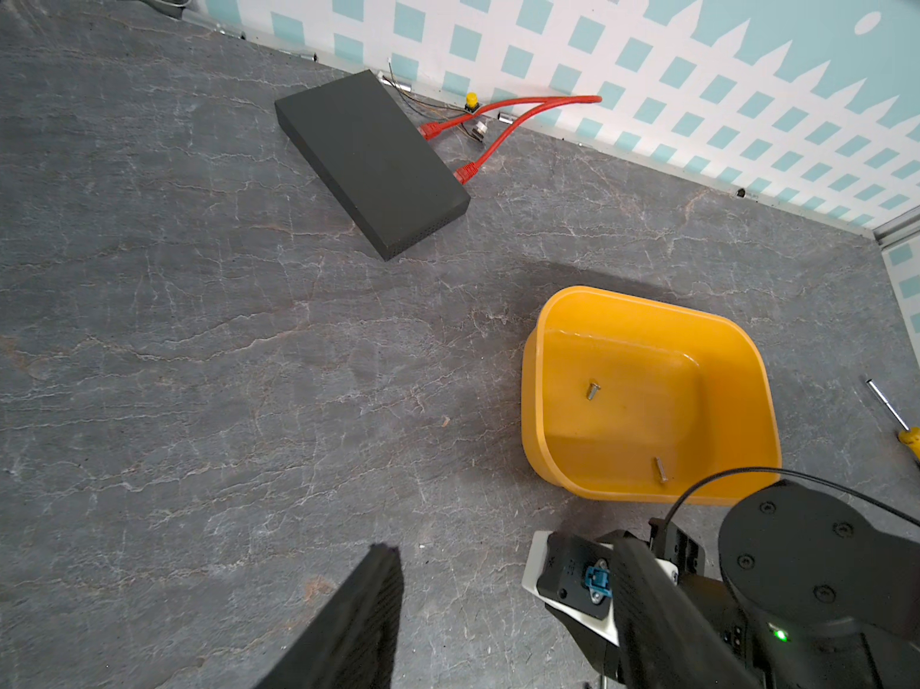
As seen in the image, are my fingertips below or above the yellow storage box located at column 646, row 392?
Below
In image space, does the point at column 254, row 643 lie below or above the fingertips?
Below
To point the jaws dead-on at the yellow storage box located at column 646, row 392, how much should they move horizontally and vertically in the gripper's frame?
Right 15.1 cm; down 13.8 cm
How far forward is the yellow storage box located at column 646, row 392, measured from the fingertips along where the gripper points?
28.1 cm
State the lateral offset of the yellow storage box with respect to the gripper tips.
Right 15.1 cm
